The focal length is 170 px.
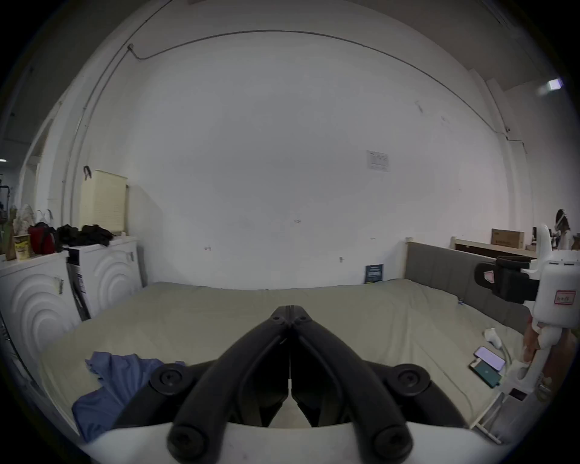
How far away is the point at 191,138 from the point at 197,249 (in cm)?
88.7

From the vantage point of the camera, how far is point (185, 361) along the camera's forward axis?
1.294 feet

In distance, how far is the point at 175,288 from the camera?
97.1 centimetres

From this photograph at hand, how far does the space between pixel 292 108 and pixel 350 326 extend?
4.848ft

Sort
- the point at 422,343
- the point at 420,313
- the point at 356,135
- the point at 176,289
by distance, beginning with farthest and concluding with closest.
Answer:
the point at 356,135 → the point at 176,289 → the point at 420,313 → the point at 422,343

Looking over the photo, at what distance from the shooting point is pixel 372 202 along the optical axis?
120.2 centimetres

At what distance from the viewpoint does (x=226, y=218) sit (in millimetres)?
1165

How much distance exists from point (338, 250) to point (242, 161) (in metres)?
0.950

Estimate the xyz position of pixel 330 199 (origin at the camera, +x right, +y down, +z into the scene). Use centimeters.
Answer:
(29.1, -23.9, 118.7)

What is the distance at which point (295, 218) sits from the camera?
1186 mm

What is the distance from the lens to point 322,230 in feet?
3.938

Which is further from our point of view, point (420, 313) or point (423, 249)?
point (423, 249)

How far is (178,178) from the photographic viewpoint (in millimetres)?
1122

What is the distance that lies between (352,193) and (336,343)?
1.253m

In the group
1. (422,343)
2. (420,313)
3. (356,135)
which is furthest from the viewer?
(356,135)

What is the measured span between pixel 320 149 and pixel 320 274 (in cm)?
92.4

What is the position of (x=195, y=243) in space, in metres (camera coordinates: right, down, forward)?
(-0.715, 0.083, 1.168)

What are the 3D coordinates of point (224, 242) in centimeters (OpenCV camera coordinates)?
(-46.9, 6.8, 117.6)

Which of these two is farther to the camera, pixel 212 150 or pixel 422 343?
pixel 212 150

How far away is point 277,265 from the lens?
1199 millimetres

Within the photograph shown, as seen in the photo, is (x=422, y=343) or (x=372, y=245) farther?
(x=372, y=245)

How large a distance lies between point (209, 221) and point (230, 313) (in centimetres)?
69.0

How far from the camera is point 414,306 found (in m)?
0.732
